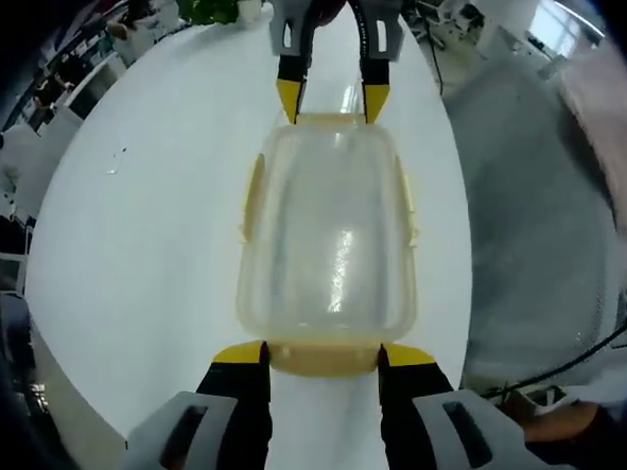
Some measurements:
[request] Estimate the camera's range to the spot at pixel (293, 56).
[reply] Somewhere near 140mm.
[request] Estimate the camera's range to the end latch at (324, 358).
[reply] Somewhere near 108mm.
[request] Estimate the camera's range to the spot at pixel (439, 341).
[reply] Somewhere near 185mm.
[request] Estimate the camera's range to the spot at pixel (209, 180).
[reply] Somewhere near 258mm.
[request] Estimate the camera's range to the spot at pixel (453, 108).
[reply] Somewhere near 308mm.
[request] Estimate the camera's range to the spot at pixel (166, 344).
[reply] Somewhere near 194mm.
